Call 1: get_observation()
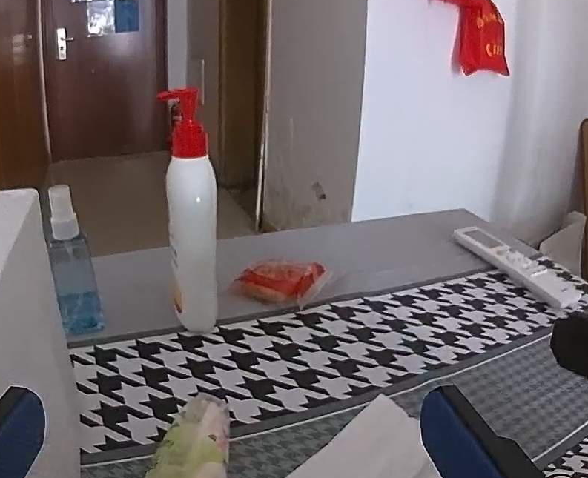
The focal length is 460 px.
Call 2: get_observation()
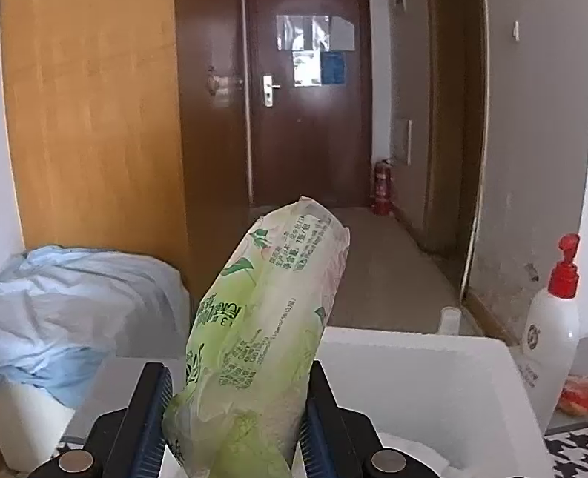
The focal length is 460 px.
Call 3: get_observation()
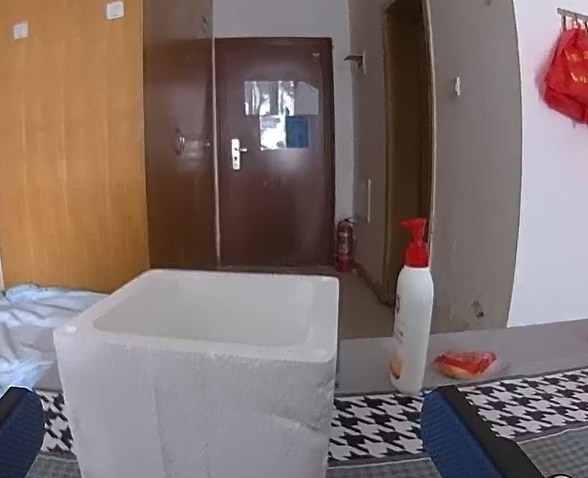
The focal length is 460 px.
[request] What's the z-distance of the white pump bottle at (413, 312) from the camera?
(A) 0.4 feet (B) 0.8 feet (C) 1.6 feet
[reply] (C) 1.6 feet
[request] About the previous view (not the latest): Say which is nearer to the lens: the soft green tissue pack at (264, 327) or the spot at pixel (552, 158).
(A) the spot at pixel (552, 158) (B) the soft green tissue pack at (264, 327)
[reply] (B) the soft green tissue pack at (264, 327)
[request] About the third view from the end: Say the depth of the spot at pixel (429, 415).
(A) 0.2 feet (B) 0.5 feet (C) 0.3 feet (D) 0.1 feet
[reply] (C) 0.3 feet
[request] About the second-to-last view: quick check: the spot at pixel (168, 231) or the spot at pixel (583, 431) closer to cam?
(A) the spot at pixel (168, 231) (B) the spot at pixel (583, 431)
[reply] (B) the spot at pixel (583, 431)
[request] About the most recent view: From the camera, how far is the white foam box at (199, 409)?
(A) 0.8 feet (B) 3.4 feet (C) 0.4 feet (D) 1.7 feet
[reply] (A) 0.8 feet
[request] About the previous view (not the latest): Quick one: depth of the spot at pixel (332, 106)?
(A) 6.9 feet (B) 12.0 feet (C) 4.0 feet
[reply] (B) 12.0 feet
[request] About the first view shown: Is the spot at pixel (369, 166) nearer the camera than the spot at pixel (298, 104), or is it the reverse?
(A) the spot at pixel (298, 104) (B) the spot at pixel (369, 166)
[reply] (B) the spot at pixel (369, 166)
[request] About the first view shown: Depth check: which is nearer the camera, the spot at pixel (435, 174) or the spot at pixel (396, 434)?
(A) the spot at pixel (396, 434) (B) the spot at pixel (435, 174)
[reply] (A) the spot at pixel (396, 434)
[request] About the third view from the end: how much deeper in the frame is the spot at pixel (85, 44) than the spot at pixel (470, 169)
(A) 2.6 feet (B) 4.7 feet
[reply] (B) 4.7 feet
